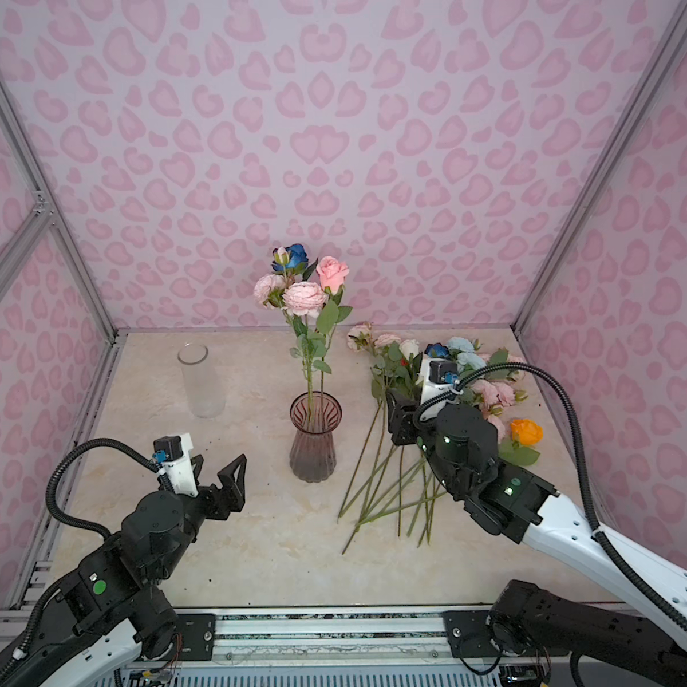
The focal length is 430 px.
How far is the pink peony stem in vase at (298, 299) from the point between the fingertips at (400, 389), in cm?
23.3
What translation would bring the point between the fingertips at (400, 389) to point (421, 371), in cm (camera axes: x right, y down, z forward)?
0.7, -3.1, -9.6
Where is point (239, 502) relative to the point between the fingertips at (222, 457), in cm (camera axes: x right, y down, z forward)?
3.8, 5.1, -7.9
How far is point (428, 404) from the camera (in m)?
0.60
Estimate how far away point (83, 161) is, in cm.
90.1
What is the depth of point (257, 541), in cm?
85.8
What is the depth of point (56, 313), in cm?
102.2
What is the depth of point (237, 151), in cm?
89.7
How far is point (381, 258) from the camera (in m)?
1.10
